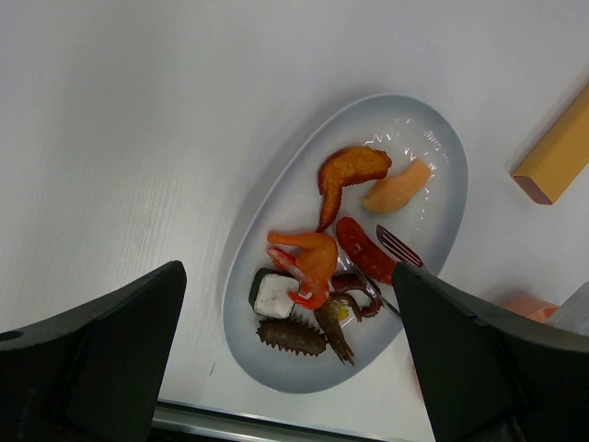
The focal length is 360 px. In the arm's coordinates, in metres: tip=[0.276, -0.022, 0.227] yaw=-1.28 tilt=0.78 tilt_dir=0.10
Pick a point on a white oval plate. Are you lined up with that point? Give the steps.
White oval plate: at (276, 203)
Spot straight below the gripper: (256, 224)
Gap right in the picture ≈ 0.020 m
Gap up in the picture ≈ 0.020 m
Picture right, in the arm's axes = (cos(yaw), sin(yaw)) = (cos(-1.28), sin(-1.28)) = (0.287, -0.958)
Picture up, in the arm's axes = (-sin(yaw), cos(yaw)) = (0.958, 0.287)
Move = gap right × picture right + gap up × picture up = 0.020 × (0.287, -0.958) + 0.020 × (0.958, 0.287) = (0.025, -0.013) m
New position = tip + move = (0.276, -0.022) + (0.025, -0.013) = (0.301, -0.035) m
Distance to move = √(0.025² + (-0.013)²) = 0.028 m
Lined up (within 0.02 m)? 0.028 ≥ 0.02, so no
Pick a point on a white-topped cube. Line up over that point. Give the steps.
White-topped cube: at (274, 296)
Spot straight below the gripper: (256, 224)
Gap right in the picture ≈ 0.017 m
Gap up in the picture ≈ -0.068 m
Picture right, in the arm's axes = (cos(yaw), sin(yaw)) = (cos(-1.28), sin(-1.28)) = (0.287, -0.958)
Picture up, in the arm's axes = (-sin(yaw), cos(yaw)) = (0.958, 0.287)
Move = gap right × picture right + gap up × picture up = 0.017 × (0.287, -0.958) + (-0.068) × (0.958, 0.287) = (-0.060, -0.036) m
New position = tip + move = (0.276, -0.022) + (-0.060, -0.036) = (0.216, -0.058) m
Distance to move = √((-0.060)² + (-0.036)²) = 0.070 m
Lined up before moving (within 0.02 m)? 0.070 ≥ 0.02, so no
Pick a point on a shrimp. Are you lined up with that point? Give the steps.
Shrimp: at (308, 258)
Spot straight below the gripper: (256, 224)
Gap right in the picture ≈ 0.050 m
Gap up in the picture ≈ -0.033 m
Picture right, in the arm's axes = (cos(yaw), sin(yaw)) = (cos(-1.28), sin(-1.28)) = (0.287, -0.958)
Picture up, in the arm's axes = (-sin(yaw), cos(yaw)) = (0.958, 0.287)
Move = gap right × picture right + gap up × picture up = 0.050 × (0.287, -0.958) + (-0.033) × (0.958, 0.287) = (-0.017, -0.057) m
New position = tip + move = (0.276, -0.022) + (-0.017, -0.057) = (0.259, -0.079) m
Distance to move = √((-0.017)² + (-0.057)²) = 0.059 m
Lined up (within 0.02 m)? 0.059 ≥ 0.02, so no
